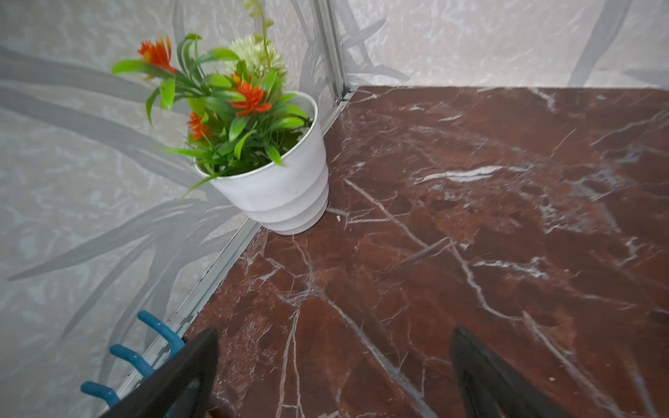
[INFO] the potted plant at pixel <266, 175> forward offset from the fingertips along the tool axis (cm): 12.2
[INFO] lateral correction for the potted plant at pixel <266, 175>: left
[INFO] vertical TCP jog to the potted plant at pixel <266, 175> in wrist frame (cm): 2.3 up
